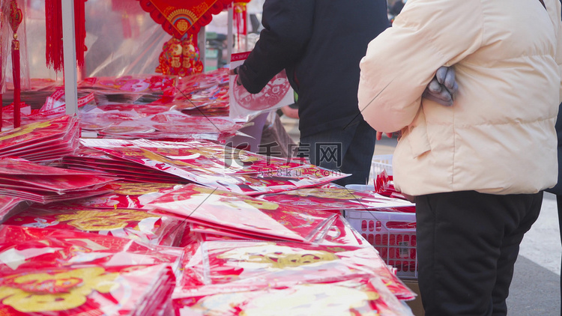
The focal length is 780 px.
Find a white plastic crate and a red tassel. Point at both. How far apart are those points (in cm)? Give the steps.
White plastic crate: at (389, 237), depth ≈ 189.2 cm
Red tassel: at (16, 82), depth ≈ 243.1 cm
Difference in the image plane ≈ 117.0 cm
Depth difference = 243.1 - 189.2 = 53.9 cm
Total distance = sqrt(difference in the image plane^2 + depth difference^2) = sqrt(117.0^2 + 53.9^2) = 128.8 cm
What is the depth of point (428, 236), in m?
1.821
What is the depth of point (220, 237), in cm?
145.1
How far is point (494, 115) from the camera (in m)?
1.745
